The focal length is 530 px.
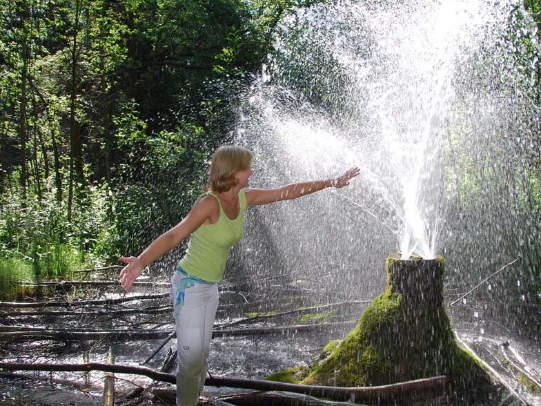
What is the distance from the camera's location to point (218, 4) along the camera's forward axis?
1699 cm

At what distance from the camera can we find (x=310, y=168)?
11.2 metres

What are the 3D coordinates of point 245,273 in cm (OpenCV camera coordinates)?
(-57, 158, 1201)

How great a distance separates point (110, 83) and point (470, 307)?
44.4ft

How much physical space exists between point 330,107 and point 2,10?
1015cm

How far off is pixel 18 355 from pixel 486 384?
4958mm

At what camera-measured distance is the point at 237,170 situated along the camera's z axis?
3.48 meters

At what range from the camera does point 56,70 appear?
58.5ft

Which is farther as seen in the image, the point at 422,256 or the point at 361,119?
the point at 361,119

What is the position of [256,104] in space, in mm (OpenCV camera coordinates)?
(-374, -2586, 14037)

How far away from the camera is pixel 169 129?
18161 mm

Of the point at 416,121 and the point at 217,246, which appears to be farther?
the point at 416,121

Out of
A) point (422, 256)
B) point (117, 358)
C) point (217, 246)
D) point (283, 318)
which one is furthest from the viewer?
point (283, 318)

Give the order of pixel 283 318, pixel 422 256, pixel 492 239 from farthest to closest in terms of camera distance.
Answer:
pixel 492 239, pixel 283 318, pixel 422 256

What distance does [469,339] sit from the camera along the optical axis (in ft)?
20.3

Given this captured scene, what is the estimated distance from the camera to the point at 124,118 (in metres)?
15.5

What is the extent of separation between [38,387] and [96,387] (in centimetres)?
57

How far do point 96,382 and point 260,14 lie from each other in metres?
15.0

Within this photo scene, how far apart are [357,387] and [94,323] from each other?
185 inches

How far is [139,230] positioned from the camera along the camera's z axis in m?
14.1

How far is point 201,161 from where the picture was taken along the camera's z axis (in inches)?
581

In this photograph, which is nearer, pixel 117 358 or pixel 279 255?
pixel 117 358

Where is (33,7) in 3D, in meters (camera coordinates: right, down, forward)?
(-7.12, -5.88, 15.96)
